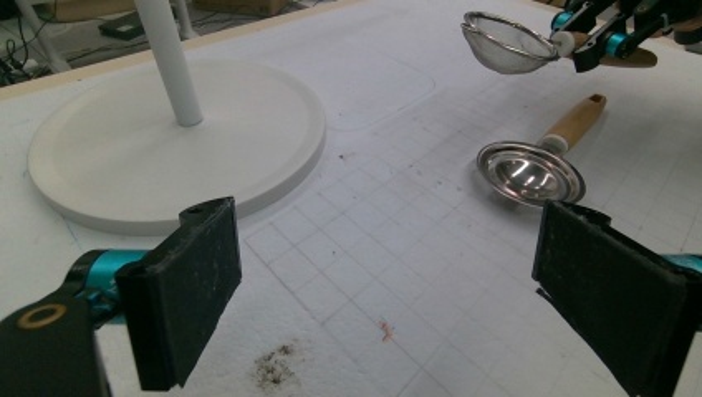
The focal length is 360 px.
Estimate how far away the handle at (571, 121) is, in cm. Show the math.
True span ≈ 2.2 cm
Endpoints: (564, 114), (583, 132)
Span in pixels = √((583 - 564)² + (132 - 114)²) = 26 px
Distance from the camera = focal length × true span / span in pixels = 360 × 2.2 / 26 = 30.5 cm
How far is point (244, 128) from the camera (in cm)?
27.3
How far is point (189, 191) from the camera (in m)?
0.225
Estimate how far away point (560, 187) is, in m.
0.244
